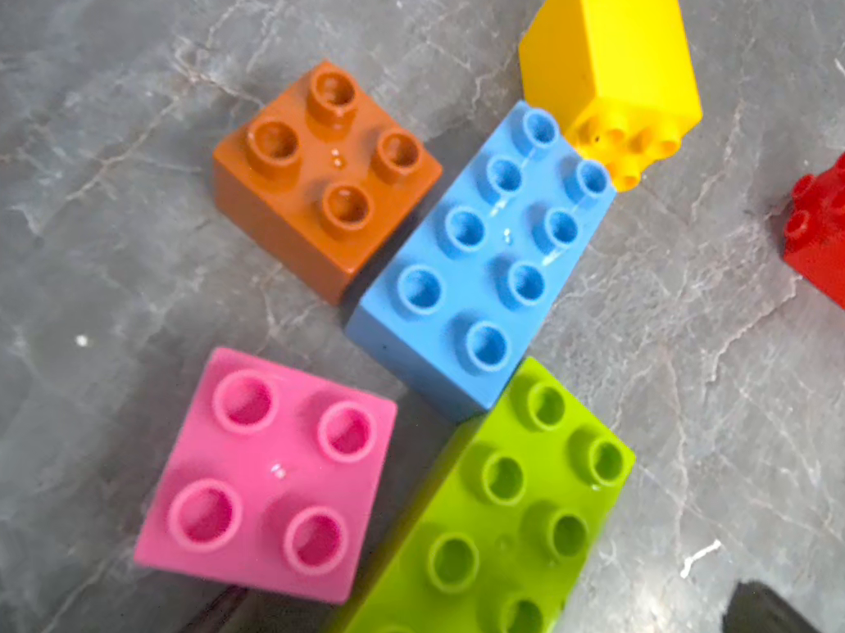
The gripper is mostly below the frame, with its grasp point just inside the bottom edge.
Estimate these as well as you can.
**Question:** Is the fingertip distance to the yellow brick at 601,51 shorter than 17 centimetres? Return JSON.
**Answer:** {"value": true}

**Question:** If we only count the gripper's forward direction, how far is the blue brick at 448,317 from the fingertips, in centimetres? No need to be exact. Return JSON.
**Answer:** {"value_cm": 3}

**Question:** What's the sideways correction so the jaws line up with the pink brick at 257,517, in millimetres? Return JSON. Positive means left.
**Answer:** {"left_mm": 37}

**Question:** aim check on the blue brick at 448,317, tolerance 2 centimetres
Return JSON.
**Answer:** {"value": false}

